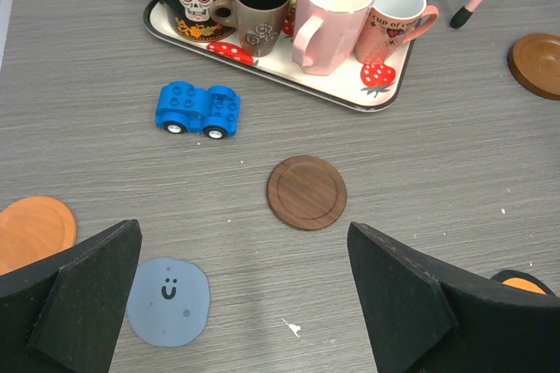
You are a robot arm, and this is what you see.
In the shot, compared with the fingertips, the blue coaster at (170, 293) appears lower.
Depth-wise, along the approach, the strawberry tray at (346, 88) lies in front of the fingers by 12.2 in.
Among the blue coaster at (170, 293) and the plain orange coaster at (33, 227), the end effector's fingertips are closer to the blue coaster.
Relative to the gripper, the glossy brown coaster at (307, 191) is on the right.
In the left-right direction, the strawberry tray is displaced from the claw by 5.1 in right.
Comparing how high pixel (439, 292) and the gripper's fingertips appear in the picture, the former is lower.
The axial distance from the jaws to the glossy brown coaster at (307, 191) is 6.7 in.
